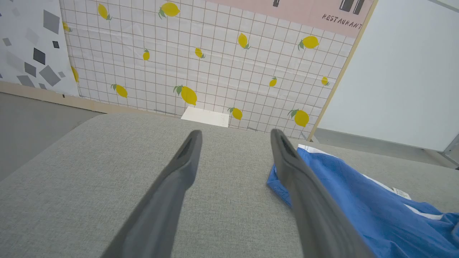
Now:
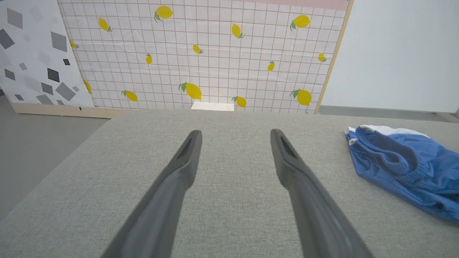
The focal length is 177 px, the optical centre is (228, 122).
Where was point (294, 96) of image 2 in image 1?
[292, 115]
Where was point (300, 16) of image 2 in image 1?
[310, 37]
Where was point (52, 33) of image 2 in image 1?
[45, 11]
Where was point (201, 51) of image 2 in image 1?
[203, 56]
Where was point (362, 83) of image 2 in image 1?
[359, 111]
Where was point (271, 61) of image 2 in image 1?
[274, 77]
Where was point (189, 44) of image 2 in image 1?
[191, 47]
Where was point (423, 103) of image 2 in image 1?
[414, 139]
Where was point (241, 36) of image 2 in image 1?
[247, 46]
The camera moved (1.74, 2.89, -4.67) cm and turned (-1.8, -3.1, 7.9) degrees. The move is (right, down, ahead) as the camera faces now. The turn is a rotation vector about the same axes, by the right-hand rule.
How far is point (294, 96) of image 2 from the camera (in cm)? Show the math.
Same point in image 1: (292, 115)
Lens distortion: small
Without the rotation = (292, 115) rotated by (1.8, 3.1, -7.9) degrees = (301, 100)
Shift in x = 301 − 294 = 7 px, too small to triangulate
Depth ≈ 94.5 cm
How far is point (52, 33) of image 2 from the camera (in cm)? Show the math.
Same point in image 1: (45, 11)
Lens distortion: too large to triangulate
Depth ≈ 78.9 cm
